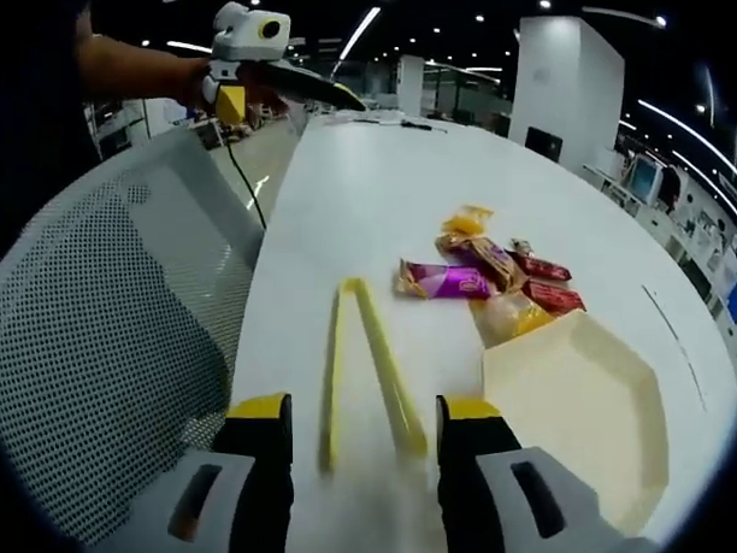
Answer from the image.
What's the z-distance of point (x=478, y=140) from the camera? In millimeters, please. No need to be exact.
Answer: Roughly 967 mm
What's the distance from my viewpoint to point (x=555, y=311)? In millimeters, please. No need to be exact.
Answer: Roughly 186 mm
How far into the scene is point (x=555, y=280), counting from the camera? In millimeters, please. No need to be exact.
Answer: Roughly 226 mm
